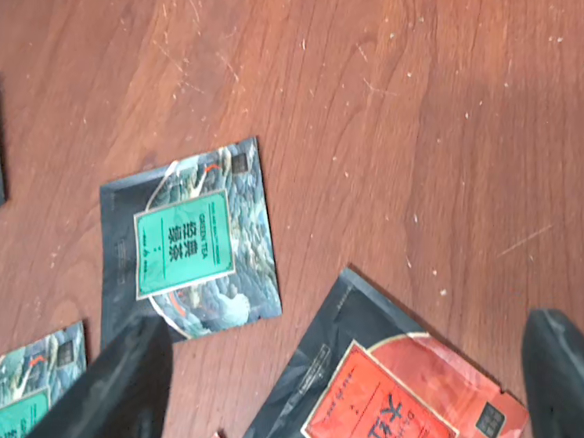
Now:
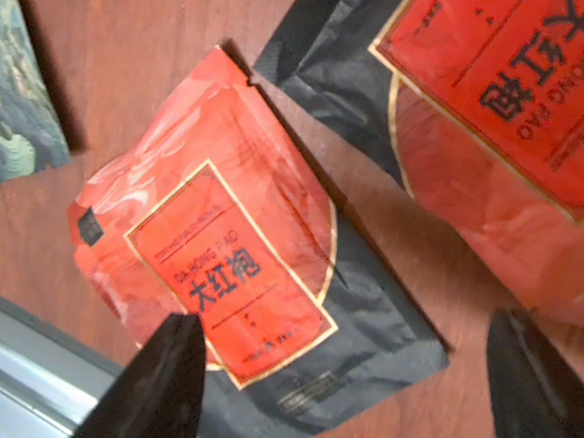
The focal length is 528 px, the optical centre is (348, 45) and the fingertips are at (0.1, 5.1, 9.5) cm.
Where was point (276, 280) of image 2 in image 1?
out of view
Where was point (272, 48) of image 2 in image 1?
[249, 432]
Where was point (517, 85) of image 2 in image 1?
out of view
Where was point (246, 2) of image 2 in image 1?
[235, 404]
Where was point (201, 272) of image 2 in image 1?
out of view
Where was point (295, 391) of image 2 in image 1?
out of view
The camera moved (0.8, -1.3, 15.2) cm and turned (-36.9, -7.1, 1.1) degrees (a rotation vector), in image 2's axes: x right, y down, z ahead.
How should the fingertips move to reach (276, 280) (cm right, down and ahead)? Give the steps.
In image 1: out of view, so can't triangulate
Depth by eye ≈ 13.2 cm
Right of the camera ≈ -1.8 cm
Down from the camera ≈ 5.5 cm
From the fingertips = (right, down, depth) − fingertips = (-1.8, 5.5, 13.2) − (0.1, 5.1, 9.5) = (-1.9, 0.4, 3.7) cm
If I closed now, would that point be between the fingertips? no
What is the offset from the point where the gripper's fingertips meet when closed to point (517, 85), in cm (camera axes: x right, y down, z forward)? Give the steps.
In image 1: out of view, so can't triangulate
Depth by eye ≈ 10.3 cm
Right of the camera = (x − centre x) × depth / focal length = (517 − 348) × 10.3 / 528 = 3.3 cm
Down from the camera = (y − centre y) × depth / focal length = (85 − 45) × 10.3 / 528 = 0.8 cm
From the fingertips = (right, down, depth) − fingertips = (3.3, 0.8, 10.3) − (0.1, 5.1, 9.5) = (3.2, -4.3, 0.8) cm
If I closed now, would that point be between the fingertips? no
